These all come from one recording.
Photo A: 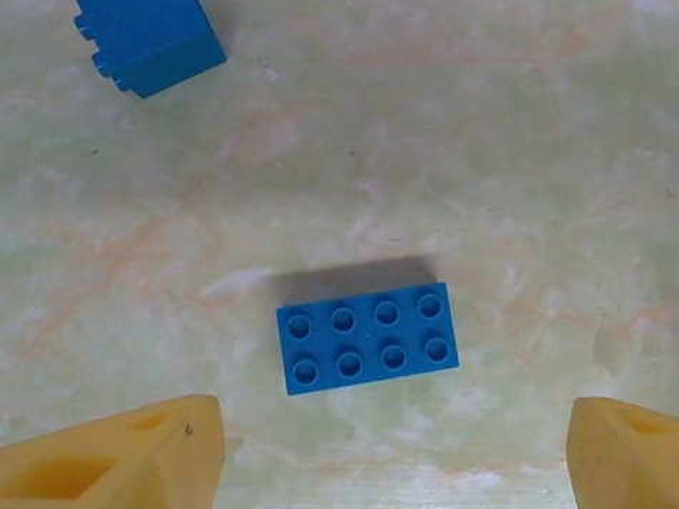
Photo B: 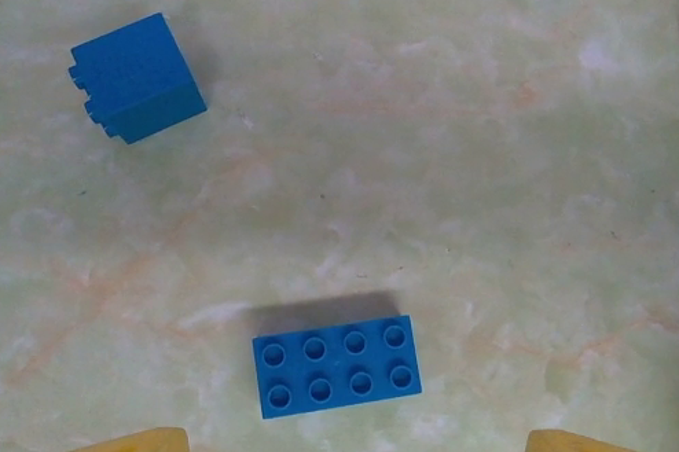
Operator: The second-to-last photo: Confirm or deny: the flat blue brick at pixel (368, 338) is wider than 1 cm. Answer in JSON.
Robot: {"estimate": true}
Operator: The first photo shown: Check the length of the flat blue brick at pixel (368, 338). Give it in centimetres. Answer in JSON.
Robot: {"estimate_cm": 6.3}
